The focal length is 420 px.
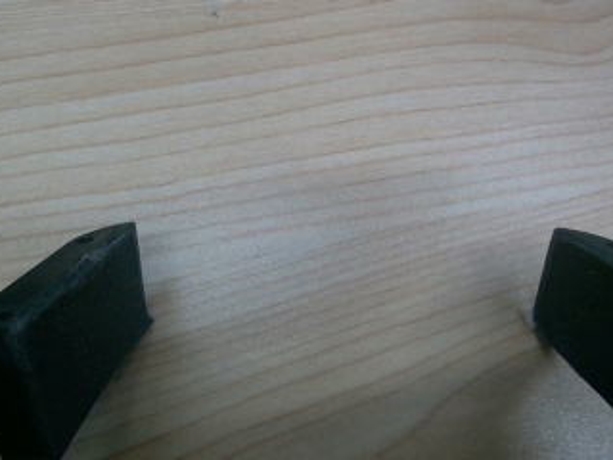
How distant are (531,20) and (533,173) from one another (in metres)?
0.064

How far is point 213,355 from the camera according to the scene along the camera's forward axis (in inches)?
3.70

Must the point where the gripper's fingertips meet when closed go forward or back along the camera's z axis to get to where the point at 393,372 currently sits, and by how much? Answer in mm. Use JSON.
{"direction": "back", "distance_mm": 20}

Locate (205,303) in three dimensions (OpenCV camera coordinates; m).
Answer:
(-0.024, 0.018, 0.099)

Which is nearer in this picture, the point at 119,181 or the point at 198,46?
the point at 119,181

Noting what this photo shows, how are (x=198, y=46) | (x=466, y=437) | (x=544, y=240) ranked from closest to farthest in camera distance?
(x=466, y=437)
(x=544, y=240)
(x=198, y=46)

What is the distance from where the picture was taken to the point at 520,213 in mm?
111

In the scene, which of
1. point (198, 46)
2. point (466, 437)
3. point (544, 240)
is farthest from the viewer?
point (198, 46)

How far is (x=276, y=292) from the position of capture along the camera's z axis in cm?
10.1

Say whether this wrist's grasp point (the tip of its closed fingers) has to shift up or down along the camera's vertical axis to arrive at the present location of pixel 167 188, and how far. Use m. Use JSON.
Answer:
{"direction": "up", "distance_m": 0.019}

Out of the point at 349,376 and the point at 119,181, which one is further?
the point at 119,181

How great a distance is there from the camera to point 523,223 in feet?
0.360

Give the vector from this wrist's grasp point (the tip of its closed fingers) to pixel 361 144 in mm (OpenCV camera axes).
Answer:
(8, -32, 6)

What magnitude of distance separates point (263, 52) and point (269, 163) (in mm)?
43

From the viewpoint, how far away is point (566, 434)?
0.290 ft

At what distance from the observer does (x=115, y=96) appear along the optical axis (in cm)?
12.5

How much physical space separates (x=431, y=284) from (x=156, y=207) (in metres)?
0.074

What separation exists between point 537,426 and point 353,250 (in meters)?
0.055

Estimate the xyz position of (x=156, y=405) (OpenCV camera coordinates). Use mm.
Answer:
(-33, 38, 89)

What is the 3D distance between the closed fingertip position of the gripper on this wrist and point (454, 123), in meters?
0.054

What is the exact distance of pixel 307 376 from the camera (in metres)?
0.092

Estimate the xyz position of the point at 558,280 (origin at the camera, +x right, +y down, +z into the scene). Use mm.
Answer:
(49, 10, 81)

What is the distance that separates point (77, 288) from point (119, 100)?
8.0 cm

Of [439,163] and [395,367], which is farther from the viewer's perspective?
[439,163]

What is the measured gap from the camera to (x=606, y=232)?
10.9cm

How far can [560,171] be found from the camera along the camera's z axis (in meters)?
0.117
